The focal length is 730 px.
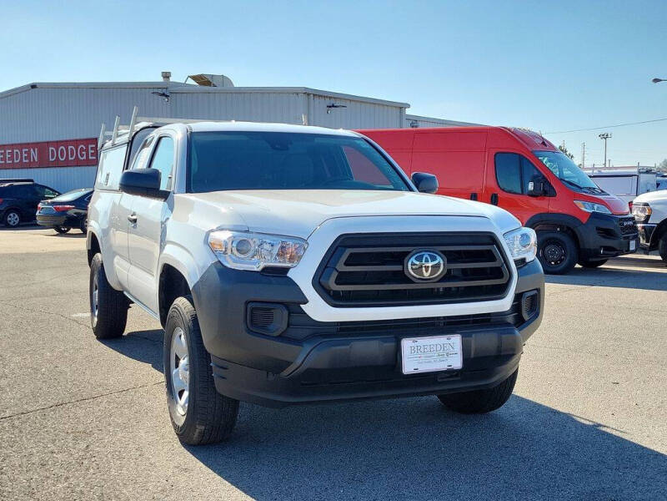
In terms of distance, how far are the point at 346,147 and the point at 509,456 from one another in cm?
258

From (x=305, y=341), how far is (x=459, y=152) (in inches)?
399

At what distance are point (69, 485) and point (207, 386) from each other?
778mm

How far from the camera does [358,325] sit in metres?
3.42

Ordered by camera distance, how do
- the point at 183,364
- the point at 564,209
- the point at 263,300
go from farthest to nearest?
the point at 564,209
the point at 183,364
the point at 263,300

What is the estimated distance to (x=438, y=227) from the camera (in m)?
3.60

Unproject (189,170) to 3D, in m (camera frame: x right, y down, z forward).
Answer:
(-0.92, -0.51, 4.64)

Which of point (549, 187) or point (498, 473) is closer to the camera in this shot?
point (498, 473)

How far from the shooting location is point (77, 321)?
7.64 metres

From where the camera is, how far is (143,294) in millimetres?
5066

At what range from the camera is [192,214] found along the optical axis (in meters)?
4.04

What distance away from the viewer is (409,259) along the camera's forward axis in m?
3.50

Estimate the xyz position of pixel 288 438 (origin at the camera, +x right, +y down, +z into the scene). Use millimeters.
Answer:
(-252, 1063, 4109)

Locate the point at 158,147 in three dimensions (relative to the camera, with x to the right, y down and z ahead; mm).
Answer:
(-1305, -769, 5430)

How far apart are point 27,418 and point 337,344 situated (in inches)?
87.8

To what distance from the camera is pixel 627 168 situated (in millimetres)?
33125

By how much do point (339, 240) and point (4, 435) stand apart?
89.2 inches

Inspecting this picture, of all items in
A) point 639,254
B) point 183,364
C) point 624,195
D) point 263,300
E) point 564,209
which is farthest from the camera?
point 624,195

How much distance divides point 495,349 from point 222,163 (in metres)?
2.19

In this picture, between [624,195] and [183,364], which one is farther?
[624,195]

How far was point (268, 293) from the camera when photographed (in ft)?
10.9

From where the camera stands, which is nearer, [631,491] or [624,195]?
[631,491]

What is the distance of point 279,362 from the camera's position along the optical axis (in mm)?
3348
